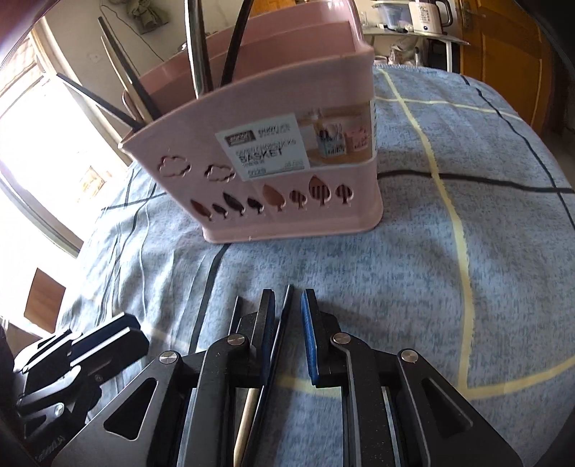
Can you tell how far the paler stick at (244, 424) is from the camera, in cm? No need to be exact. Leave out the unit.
9
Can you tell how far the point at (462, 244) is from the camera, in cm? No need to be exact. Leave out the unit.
11
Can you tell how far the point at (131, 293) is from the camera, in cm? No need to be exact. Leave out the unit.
18
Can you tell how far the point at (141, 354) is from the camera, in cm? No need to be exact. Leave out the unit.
10
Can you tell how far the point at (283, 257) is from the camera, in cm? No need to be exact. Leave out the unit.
15
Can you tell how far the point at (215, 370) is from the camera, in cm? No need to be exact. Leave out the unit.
6
